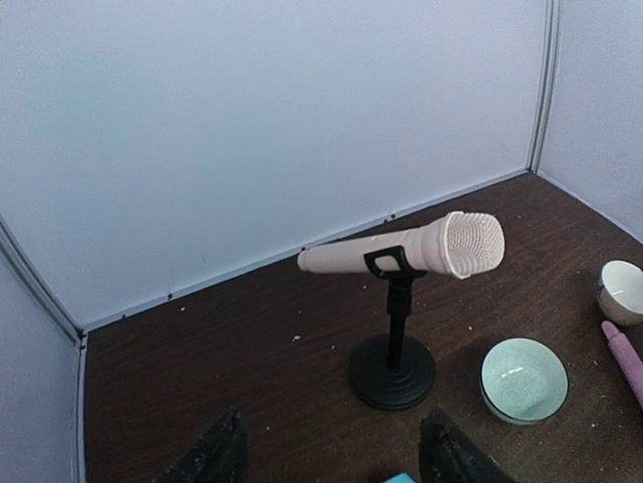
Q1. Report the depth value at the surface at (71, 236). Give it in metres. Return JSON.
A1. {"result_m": 0.442}

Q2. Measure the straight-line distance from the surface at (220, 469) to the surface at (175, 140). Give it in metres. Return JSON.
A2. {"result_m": 0.484}

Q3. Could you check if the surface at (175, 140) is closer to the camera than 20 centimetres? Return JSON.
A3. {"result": false}

